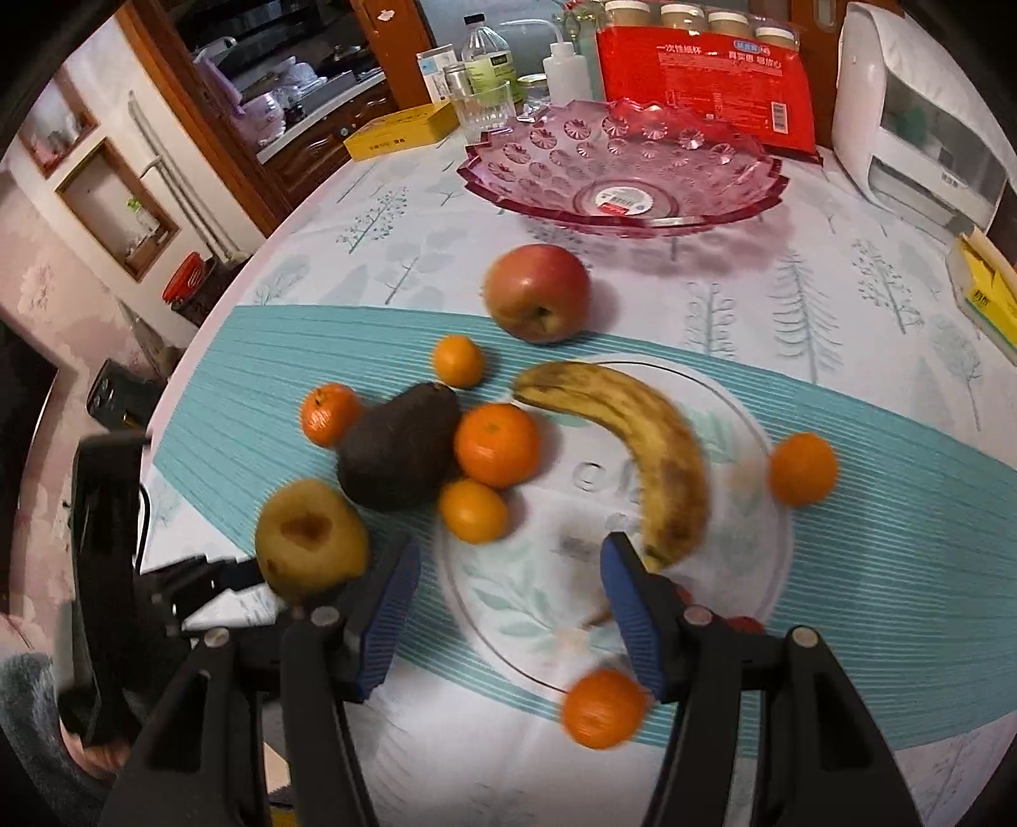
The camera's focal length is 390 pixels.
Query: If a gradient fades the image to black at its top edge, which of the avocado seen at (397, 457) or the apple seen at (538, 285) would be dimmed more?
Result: The apple.
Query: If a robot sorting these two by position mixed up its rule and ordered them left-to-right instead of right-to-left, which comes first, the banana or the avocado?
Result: The avocado.
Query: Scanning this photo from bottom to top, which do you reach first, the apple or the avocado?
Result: The avocado.
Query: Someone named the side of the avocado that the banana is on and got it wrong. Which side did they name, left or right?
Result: Left.
